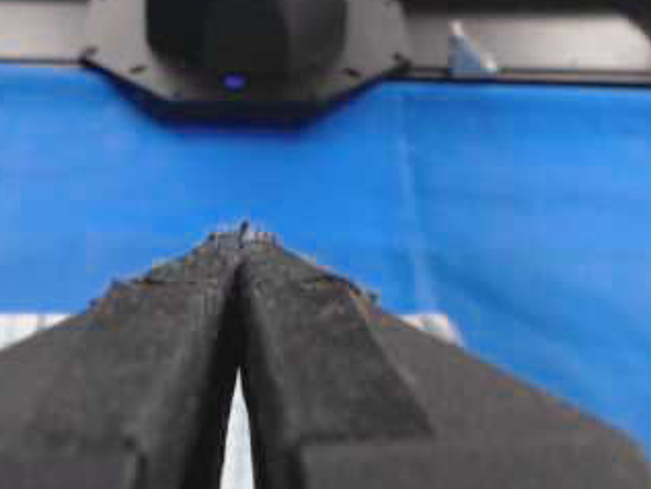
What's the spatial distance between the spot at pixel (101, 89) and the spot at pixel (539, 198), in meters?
0.266 meters
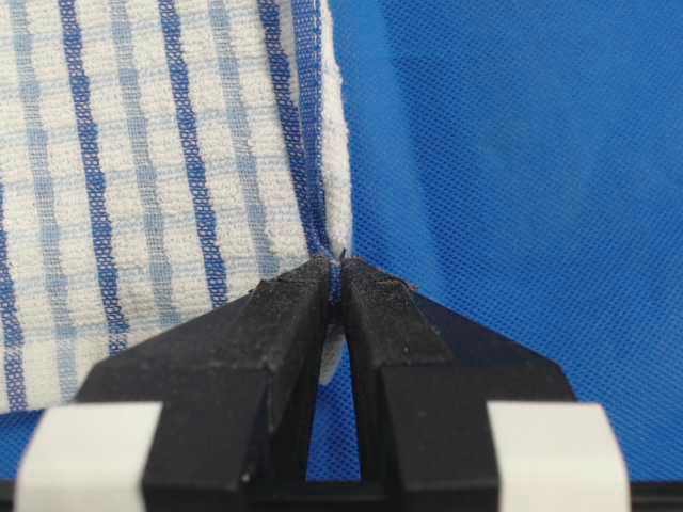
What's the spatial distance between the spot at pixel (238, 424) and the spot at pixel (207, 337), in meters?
0.030 meters
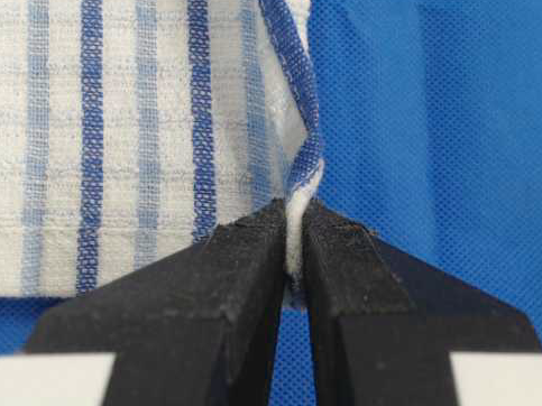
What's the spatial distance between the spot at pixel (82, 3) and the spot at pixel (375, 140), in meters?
0.085 meters
